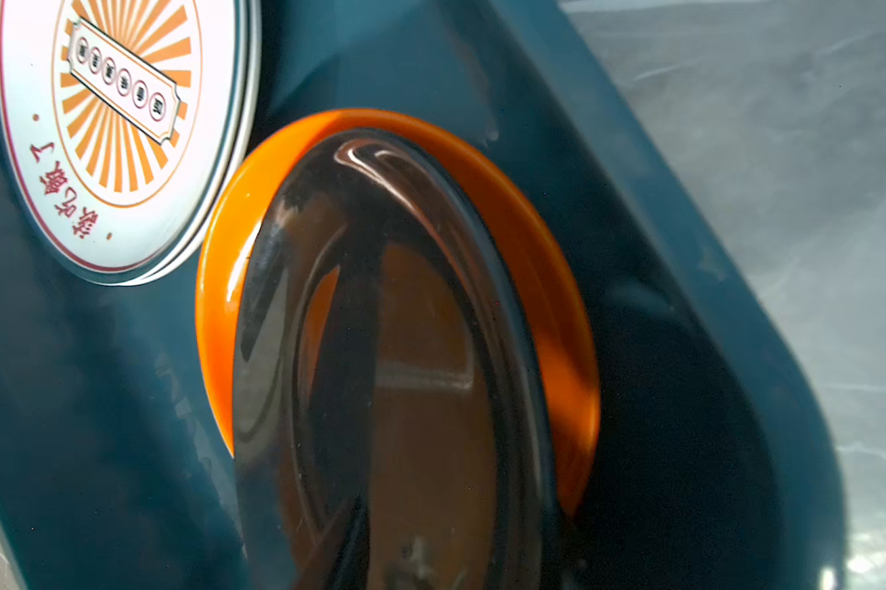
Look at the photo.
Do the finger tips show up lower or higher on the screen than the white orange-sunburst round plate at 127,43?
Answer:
lower
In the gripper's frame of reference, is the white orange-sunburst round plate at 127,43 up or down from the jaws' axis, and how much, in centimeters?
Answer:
up: 8 centimetres
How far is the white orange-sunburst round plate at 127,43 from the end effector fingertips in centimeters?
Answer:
22 centimetres
